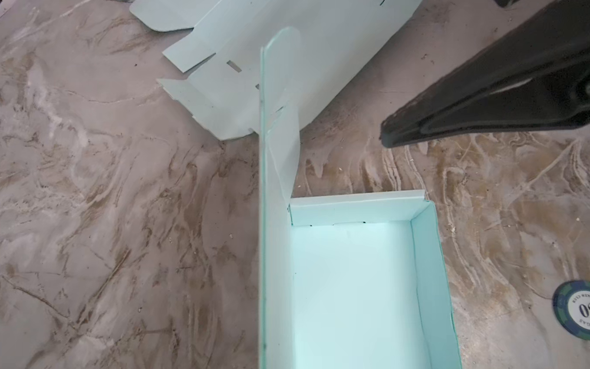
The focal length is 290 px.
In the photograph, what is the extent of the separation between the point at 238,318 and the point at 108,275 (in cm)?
13.2

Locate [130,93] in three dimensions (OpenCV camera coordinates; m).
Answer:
(-0.185, -0.093, 0.322)

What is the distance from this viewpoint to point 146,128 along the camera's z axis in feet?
1.001

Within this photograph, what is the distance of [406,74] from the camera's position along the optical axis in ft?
1.023

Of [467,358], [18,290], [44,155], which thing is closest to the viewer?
[467,358]

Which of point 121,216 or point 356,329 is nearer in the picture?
point 356,329

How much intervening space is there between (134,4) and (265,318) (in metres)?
0.404

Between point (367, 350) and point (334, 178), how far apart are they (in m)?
0.137

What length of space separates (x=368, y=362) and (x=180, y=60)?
0.325 metres

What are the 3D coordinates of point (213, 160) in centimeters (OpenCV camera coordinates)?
(-8.2, -2.0, 28.8)

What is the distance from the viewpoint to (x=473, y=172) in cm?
27.4

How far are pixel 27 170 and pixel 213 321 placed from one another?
0.867 ft

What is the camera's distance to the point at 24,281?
0.250 m

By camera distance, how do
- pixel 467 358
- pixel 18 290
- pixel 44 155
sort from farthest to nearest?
pixel 44 155, pixel 18 290, pixel 467 358

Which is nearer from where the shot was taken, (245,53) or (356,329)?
(356,329)

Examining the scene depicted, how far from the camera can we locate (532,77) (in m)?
0.100

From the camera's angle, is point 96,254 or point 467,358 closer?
point 467,358

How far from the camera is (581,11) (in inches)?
3.57

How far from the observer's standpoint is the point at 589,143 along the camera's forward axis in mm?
279

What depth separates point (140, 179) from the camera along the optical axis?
0.933 ft

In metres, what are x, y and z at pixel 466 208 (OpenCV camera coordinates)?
(0.141, 0.021, 0.263)

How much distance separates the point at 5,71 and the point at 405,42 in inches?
18.35

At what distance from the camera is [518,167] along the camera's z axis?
27.4cm
